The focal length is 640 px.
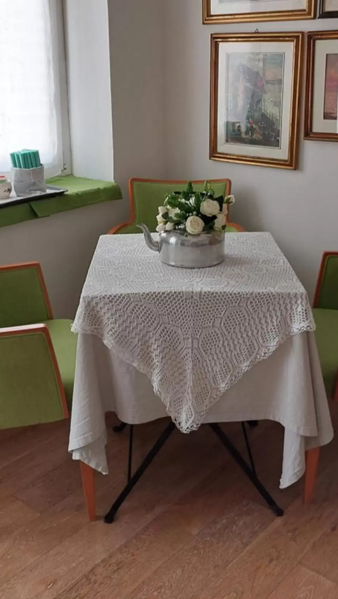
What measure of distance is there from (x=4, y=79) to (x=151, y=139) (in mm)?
849

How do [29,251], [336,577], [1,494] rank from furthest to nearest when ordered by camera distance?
[29,251] > [1,494] > [336,577]

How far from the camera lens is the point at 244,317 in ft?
6.67

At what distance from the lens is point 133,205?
10.8 ft

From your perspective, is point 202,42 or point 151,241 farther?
point 202,42

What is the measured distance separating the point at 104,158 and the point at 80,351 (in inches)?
64.0

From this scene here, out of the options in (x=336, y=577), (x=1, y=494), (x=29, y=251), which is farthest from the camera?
(x=29, y=251)

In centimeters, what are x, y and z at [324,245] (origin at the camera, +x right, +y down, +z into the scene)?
(77, -27, 312)

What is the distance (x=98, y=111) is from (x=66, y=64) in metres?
0.33

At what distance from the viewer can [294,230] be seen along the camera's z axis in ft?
10.5

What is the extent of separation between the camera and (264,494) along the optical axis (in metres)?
2.34

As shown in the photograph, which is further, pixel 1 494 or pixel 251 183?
pixel 251 183

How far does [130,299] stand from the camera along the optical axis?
6.66ft

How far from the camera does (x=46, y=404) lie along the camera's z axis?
2187 mm

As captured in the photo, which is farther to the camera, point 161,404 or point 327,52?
point 327,52

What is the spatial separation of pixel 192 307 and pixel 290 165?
137 cm

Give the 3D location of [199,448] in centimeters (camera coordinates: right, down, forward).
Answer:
(13, 61, 271)

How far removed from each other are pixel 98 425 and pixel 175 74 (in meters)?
2.13

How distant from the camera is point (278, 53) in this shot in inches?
118

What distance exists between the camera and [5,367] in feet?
6.88

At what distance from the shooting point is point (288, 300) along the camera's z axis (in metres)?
2.01

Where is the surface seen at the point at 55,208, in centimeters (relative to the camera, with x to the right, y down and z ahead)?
(-55, -44, 308)

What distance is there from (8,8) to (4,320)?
1.58 metres
